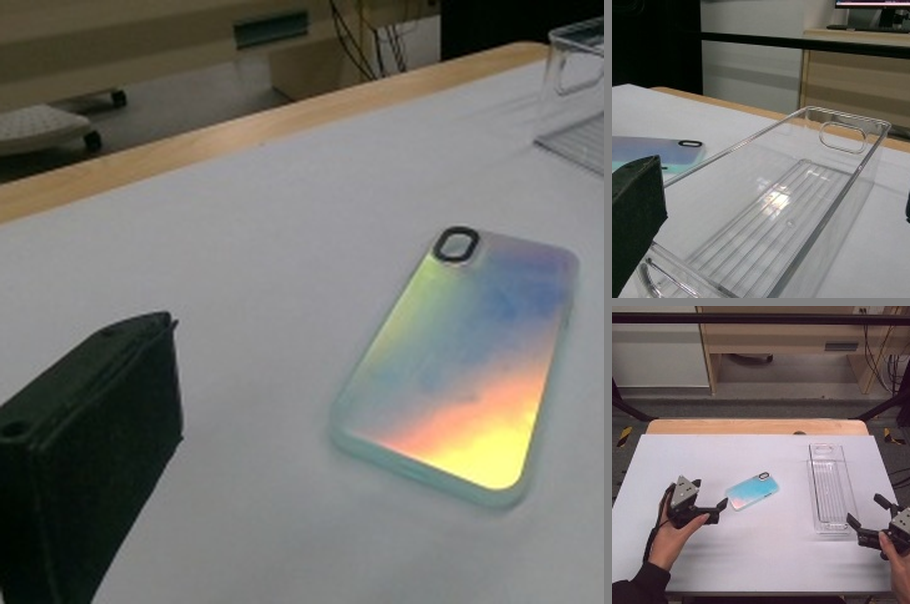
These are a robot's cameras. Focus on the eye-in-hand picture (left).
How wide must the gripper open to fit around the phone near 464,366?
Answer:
Roughly 7.5 centimeters
